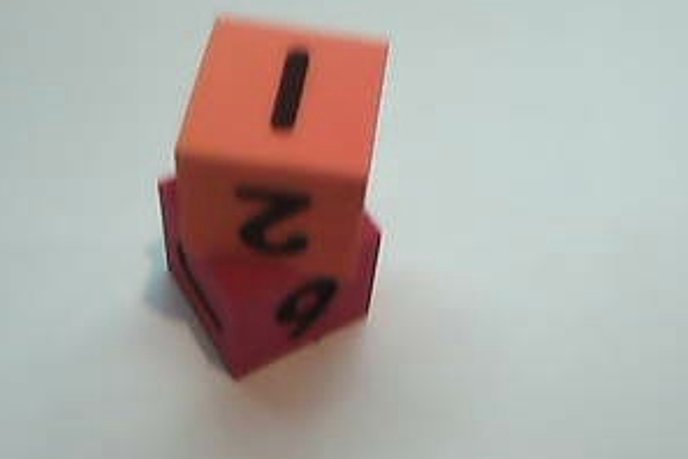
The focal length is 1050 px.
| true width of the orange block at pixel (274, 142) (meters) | 0.049 |
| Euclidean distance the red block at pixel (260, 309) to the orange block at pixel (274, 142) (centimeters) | 6.4 |
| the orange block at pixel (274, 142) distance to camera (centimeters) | 27.1 |
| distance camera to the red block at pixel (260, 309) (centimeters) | 31.1 |
